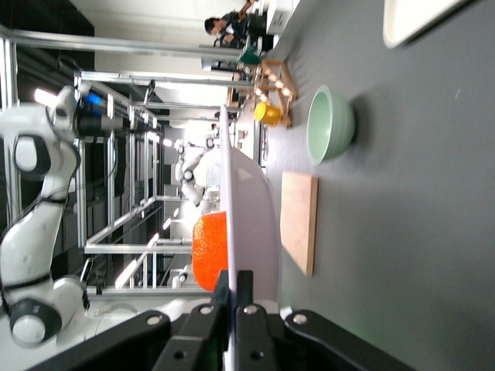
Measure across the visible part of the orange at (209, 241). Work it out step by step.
True size: about 5.4 cm
Opposite edges: (209, 213), (209, 291)
Size in the image = 291 - 213 = 78 px
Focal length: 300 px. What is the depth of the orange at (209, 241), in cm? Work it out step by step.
Depth = focal length * true size / size in the image = 300 * 5.4 / 78 = 20.8 cm
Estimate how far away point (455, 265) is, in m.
0.284
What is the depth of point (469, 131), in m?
0.274
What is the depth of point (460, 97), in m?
0.286
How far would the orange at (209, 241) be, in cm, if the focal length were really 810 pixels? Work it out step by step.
Depth = focal length * true size / size in the image = 810 * 5.4 / 78 = 56.1 cm
